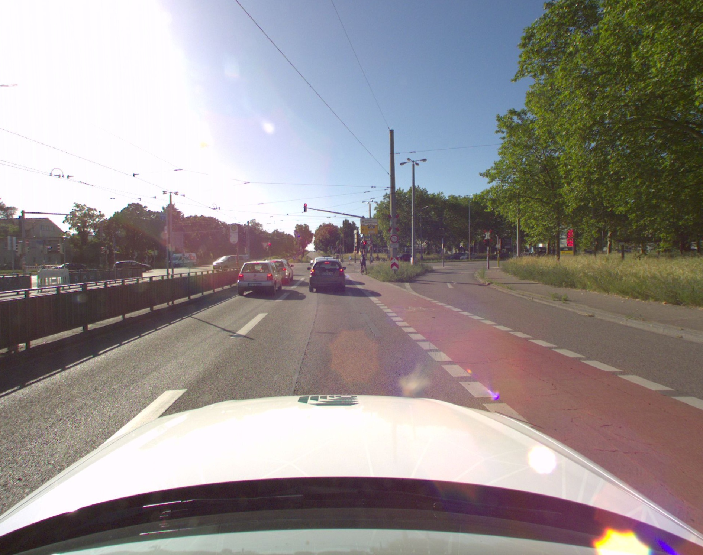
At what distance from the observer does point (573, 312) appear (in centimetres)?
1043

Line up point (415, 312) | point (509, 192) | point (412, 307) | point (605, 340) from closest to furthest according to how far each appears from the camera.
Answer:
point (605, 340), point (415, 312), point (412, 307), point (509, 192)

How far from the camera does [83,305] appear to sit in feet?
23.0

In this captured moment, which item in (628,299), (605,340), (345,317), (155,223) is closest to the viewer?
(605,340)

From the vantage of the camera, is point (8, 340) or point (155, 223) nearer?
point (8, 340)

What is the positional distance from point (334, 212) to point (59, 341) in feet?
110

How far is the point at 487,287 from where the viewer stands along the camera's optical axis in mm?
18807

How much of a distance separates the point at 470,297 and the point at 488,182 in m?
21.6

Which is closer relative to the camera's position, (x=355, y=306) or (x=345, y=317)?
(x=345, y=317)

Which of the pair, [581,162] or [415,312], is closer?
[415,312]

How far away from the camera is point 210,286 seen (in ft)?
50.0

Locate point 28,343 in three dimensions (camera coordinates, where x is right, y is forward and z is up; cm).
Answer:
(-543, 569, -109)

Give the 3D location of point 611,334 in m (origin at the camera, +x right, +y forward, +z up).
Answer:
(4.98, 7.47, -1.08)

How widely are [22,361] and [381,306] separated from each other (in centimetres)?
869

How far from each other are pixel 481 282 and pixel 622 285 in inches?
387

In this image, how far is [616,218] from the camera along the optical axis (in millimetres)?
52621

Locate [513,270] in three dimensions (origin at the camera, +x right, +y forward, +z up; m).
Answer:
(10.05, 23.51, 0.51)

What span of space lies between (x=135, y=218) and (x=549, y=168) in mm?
72829

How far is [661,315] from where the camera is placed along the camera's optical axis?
29.7 ft

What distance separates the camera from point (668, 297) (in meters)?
10.6

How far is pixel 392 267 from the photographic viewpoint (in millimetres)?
23432

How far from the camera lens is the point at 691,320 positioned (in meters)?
8.41

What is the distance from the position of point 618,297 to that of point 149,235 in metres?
75.9
